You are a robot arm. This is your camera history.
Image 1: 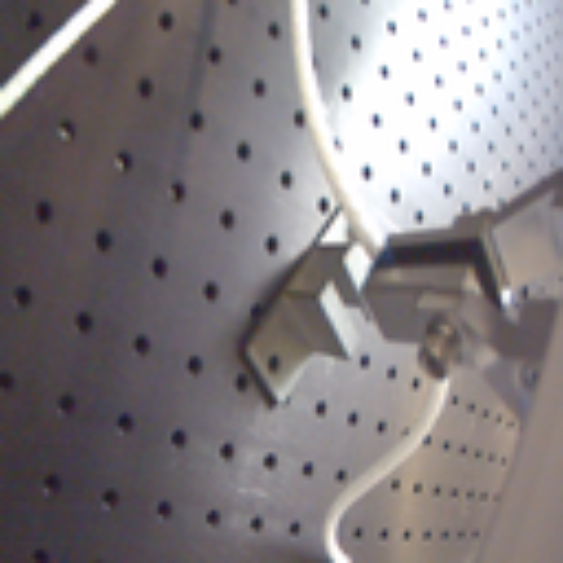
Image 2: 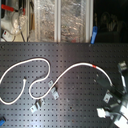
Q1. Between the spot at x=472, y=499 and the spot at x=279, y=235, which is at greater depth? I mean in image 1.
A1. The spot at x=472, y=499

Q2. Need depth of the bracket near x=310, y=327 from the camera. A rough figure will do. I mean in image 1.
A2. 21 cm

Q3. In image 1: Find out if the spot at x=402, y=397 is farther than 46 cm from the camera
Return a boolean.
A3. False

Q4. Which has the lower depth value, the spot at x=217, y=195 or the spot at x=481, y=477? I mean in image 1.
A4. The spot at x=217, y=195

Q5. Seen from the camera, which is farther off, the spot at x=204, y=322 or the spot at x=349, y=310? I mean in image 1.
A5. The spot at x=349, y=310

